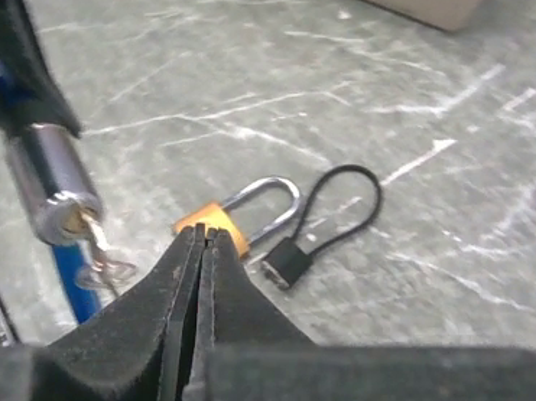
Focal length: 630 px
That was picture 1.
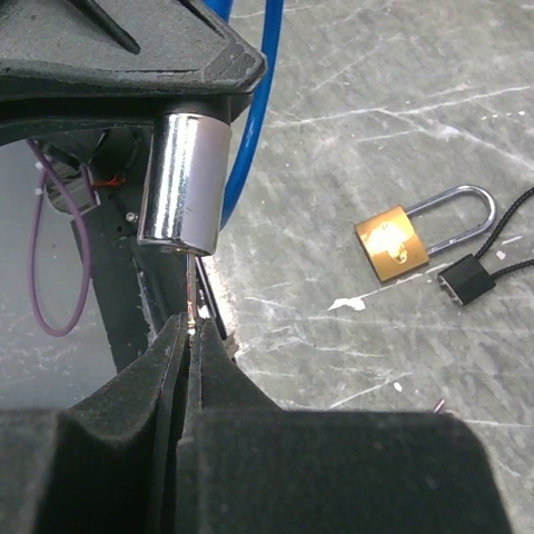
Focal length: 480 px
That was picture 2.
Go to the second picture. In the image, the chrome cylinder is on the left.
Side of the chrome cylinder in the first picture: left.
